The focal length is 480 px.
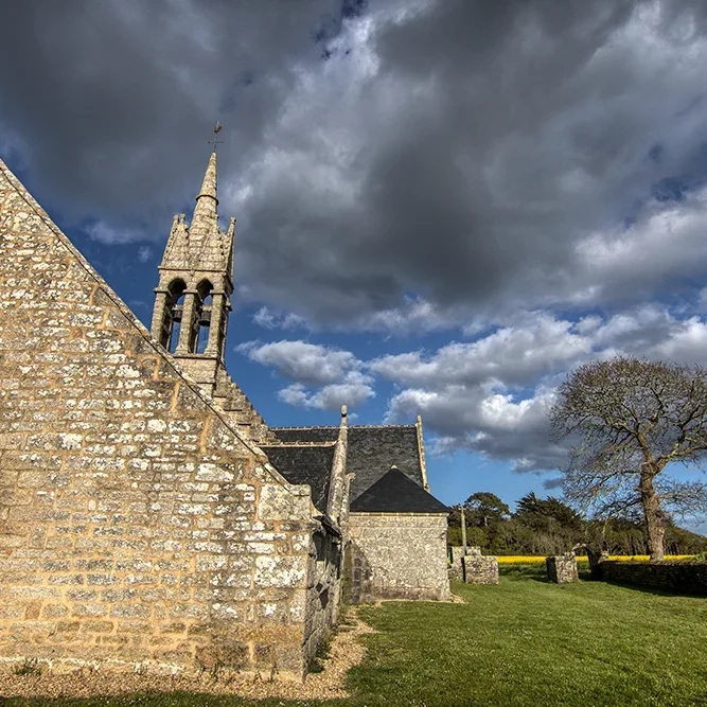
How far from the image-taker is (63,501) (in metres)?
6.21

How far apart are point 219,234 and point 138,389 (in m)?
10.6

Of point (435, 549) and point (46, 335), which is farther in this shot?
point (435, 549)

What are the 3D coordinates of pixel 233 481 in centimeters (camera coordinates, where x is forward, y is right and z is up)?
(622, -155, -166)

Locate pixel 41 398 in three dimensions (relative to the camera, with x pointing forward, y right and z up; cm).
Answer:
(659, -426, -61)

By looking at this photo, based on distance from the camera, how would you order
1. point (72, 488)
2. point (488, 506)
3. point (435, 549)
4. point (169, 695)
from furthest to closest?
point (488, 506) → point (435, 549) → point (72, 488) → point (169, 695)

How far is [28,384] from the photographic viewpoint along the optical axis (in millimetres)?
6629

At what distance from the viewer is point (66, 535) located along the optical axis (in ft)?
20.0

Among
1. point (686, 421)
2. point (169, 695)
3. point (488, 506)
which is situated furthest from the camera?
point (488, 506)

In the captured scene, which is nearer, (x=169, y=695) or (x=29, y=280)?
(x=169, y=695)

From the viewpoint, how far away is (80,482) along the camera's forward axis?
6.26m

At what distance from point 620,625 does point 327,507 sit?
7.41 m

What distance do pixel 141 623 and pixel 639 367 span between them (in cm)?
2436

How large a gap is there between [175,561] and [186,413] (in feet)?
6.03

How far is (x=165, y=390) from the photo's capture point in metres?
6.57

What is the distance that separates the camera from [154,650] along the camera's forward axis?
5.79 meters

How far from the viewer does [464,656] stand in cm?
786

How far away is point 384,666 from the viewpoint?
7277mm

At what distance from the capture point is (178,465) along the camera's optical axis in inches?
248

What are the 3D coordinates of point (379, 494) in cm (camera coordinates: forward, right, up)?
(2020, 111, -591)

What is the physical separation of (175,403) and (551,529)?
171 ft

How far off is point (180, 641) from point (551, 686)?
4774mm

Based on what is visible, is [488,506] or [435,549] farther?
[488,506]
